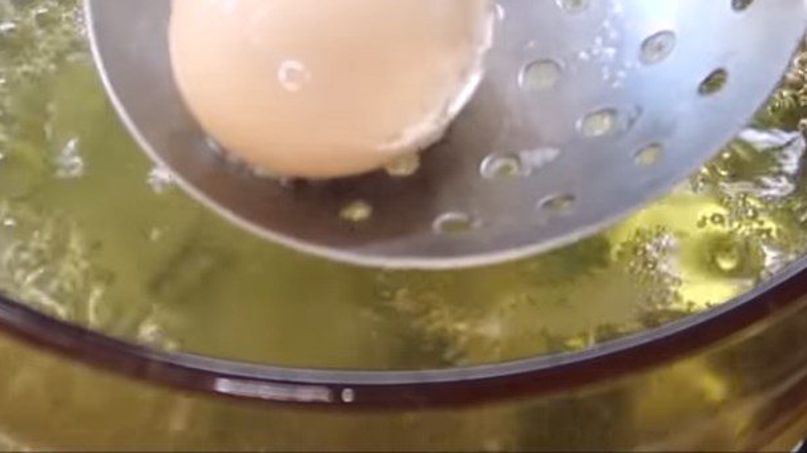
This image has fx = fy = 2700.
Please report the distance between the lens and point (552, 53). Use m.
0.447m
What is the distance between the camera and point (285, 122) (m)?
0.427m
What distance is the peeled egg at pixel (329, 35) from the camera at (m)?
0.427m
How far off is point (575, 61) from whoever took this picture (m)?
0.446m
Depth of point (313, 166) from the viewer (m)?
0.430m
